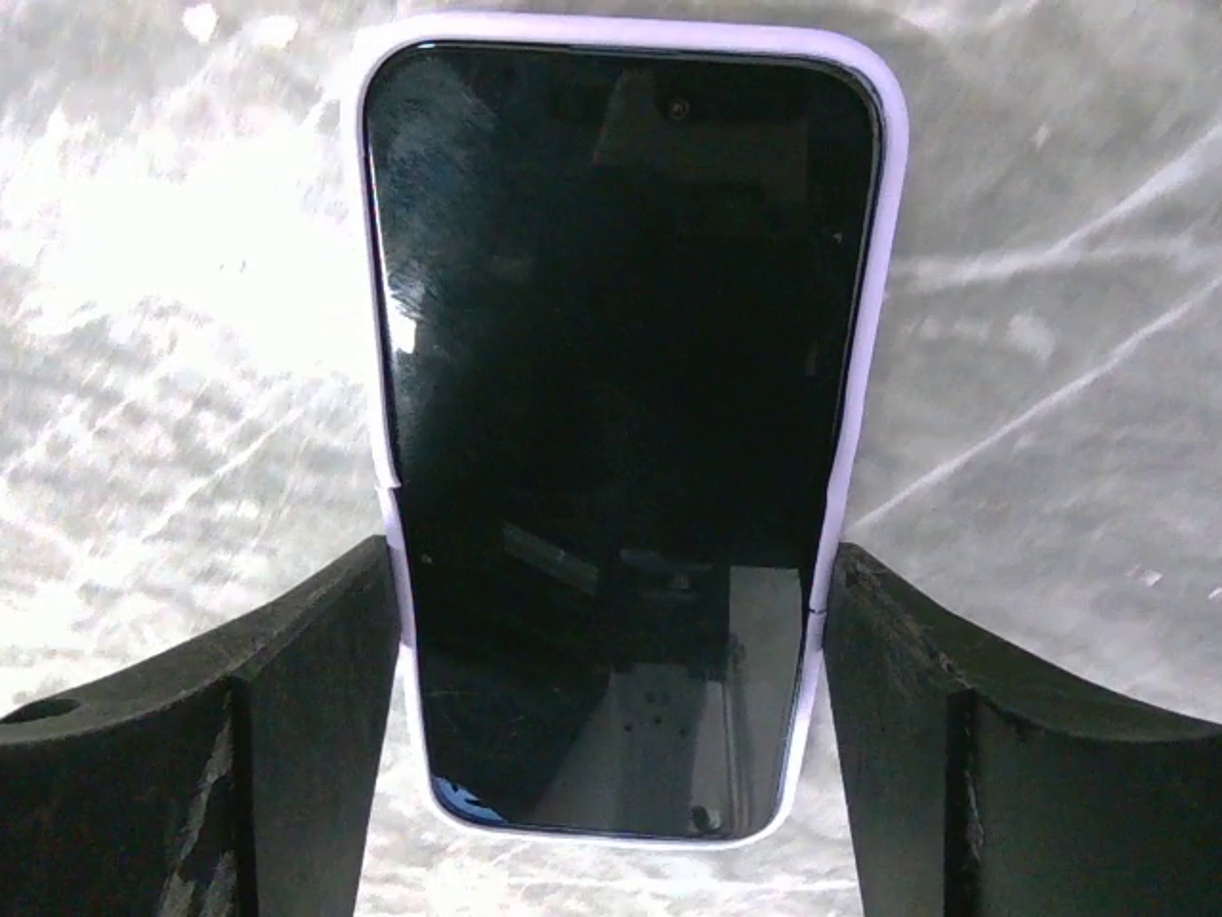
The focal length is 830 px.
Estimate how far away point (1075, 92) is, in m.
0.115
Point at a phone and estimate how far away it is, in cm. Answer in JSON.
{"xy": [631, 172], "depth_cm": 11.7}
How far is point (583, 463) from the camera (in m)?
0.137
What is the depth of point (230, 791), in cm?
8.1
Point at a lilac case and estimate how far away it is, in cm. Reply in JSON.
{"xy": [833, 48], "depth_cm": 11.1}
